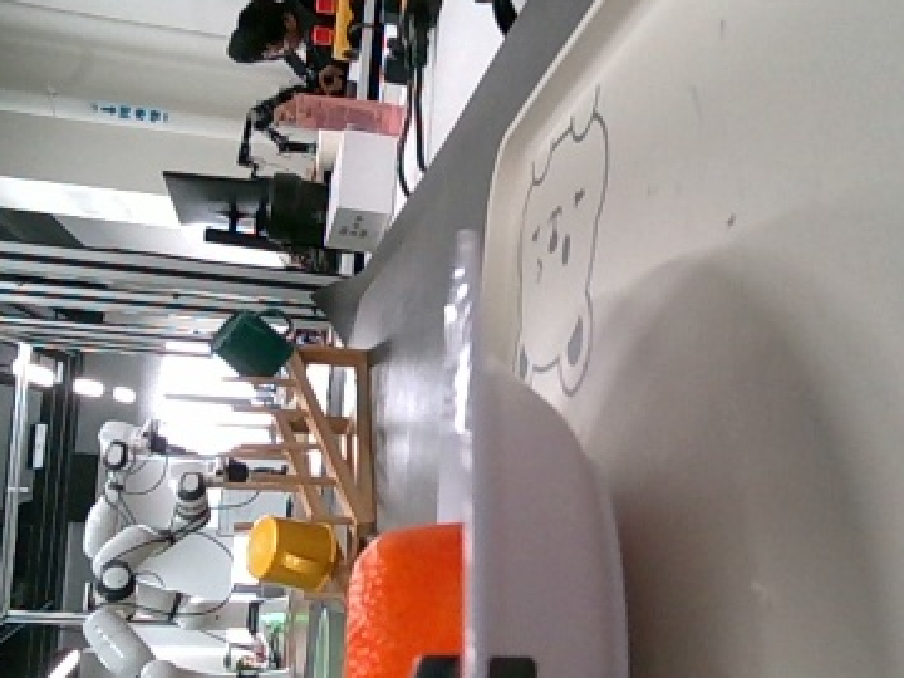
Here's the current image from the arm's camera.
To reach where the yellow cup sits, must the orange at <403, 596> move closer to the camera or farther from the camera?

farther

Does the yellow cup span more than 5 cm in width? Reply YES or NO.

YES

